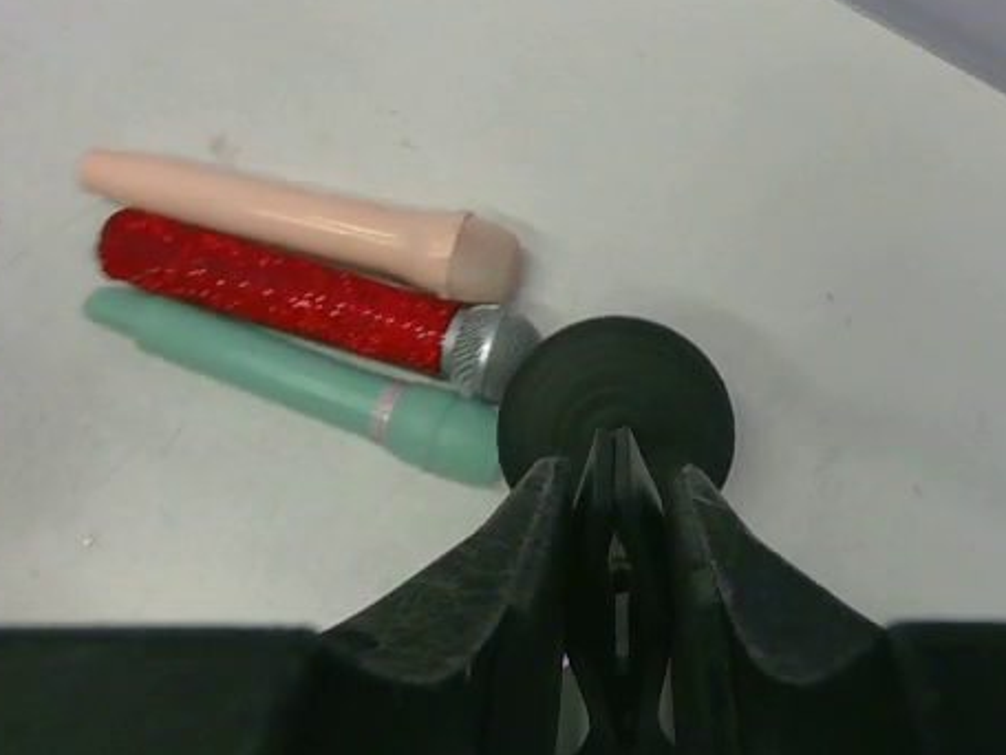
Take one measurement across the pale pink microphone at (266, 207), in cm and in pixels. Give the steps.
Physical span ≈ 24.1 cm
Edge pixels: (83, 161), (520, 271)
Span in the image = √((520 − 83)² + (271 − 161)²) = 451 px
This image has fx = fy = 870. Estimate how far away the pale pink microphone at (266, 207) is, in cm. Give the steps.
Depth = focal length × physical span ÷ span in the image = 870 × 24.1 ÷ 451 = 46.5 cm
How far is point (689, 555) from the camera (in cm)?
10.2
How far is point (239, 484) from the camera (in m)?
0.467
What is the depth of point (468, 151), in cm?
49.7
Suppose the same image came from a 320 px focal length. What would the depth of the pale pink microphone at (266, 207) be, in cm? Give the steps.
Depth = focal length × physical span ÷ span in the image = 320 × 24.1 ÷ 451 = 17.1 cm
